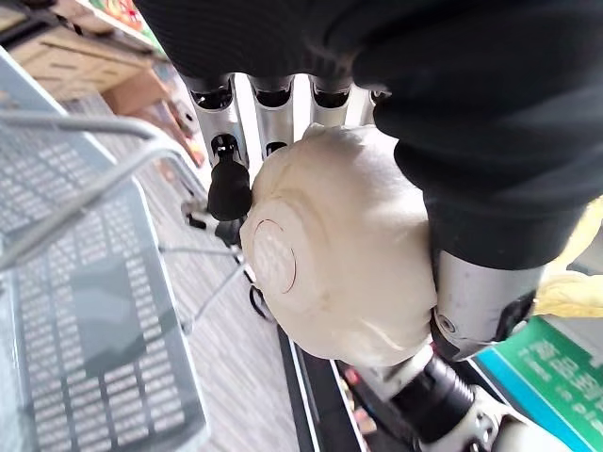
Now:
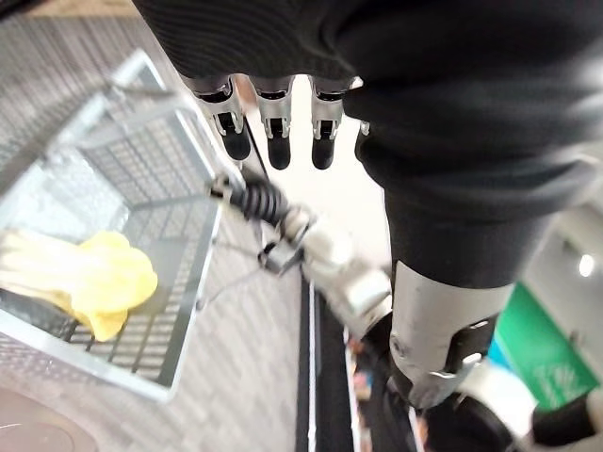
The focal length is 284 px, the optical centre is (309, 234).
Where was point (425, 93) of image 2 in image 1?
on the gripper
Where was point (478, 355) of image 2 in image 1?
moved
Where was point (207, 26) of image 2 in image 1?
on the gripper
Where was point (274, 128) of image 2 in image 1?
moved
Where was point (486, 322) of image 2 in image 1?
moved
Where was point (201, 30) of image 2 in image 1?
on the gripper
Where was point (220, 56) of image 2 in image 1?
on the gripper
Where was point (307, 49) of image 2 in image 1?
on the gripper
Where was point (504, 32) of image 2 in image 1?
on the gripper
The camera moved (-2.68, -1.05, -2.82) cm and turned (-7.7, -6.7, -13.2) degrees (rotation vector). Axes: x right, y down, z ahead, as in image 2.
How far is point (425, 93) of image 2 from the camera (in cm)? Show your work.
Match in image 1: it moves with the camera, so can't triangulate
Depth ≈ 5.2 cm
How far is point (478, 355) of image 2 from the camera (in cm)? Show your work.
Match in image 1: it moved, so can't triangulate
Depth ≈ 12.9 cm
